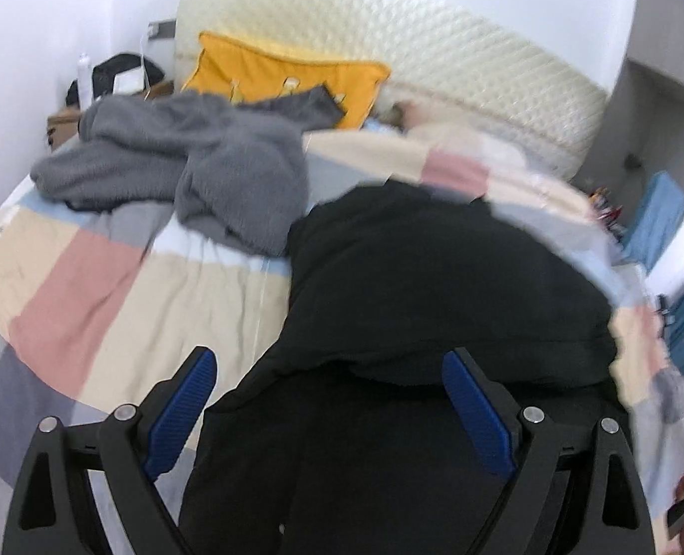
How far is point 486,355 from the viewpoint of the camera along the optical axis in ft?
0.72

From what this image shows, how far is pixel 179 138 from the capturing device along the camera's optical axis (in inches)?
16.99

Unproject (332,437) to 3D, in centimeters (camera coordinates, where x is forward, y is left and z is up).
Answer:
(22.6, 0.7, -13.0)

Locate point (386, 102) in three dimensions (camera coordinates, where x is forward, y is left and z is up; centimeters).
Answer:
(90.5, -15.5, 58.3)

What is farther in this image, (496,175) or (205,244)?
(496,175)

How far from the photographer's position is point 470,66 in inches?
31.15

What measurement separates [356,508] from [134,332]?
279mm

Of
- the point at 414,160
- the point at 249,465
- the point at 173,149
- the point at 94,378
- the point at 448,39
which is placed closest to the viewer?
the point at 249,465

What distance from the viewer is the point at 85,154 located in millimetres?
388

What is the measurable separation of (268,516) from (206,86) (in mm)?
1002

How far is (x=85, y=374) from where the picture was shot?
0.22 m

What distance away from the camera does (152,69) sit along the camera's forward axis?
2.772ft

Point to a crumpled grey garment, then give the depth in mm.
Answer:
(192, 162), 401 mm

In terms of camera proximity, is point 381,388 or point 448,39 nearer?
point 381,388

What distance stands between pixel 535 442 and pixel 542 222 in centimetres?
72.1

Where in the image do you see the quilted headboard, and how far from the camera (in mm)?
(432,47), 768 mm

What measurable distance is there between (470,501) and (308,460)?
0.14 meters

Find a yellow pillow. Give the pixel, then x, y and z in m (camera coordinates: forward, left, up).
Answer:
(282, 72), at (0.747, 0.170, 0.603)

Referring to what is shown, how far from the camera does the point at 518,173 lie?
724mm

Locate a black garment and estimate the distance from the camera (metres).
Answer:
(432, 276), 0.234 metres

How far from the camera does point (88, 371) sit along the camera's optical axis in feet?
0.74
